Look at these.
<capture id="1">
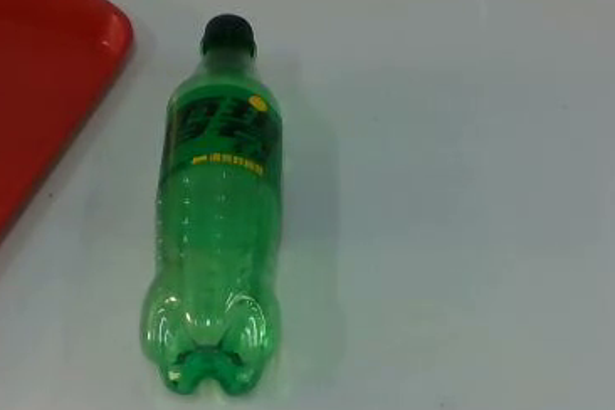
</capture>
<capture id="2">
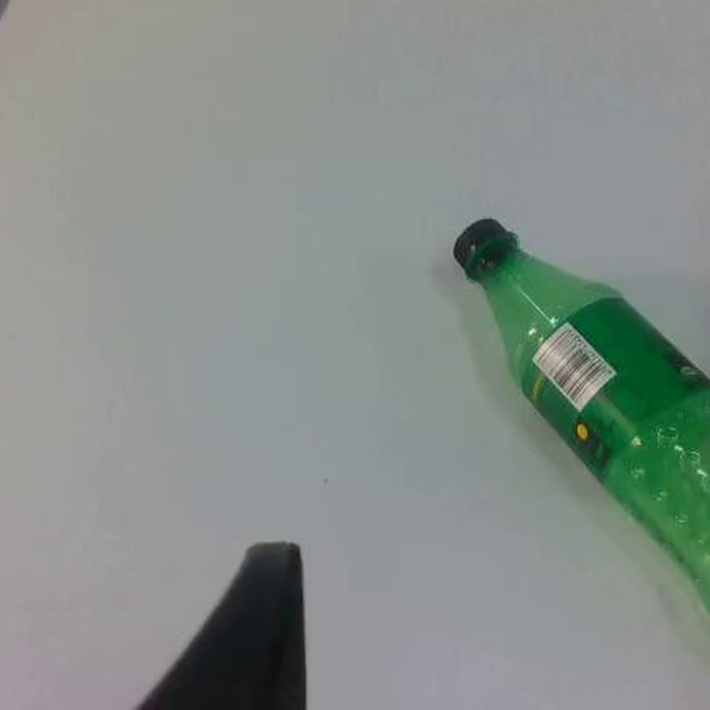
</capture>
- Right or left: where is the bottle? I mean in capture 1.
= left
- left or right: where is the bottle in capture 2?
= right
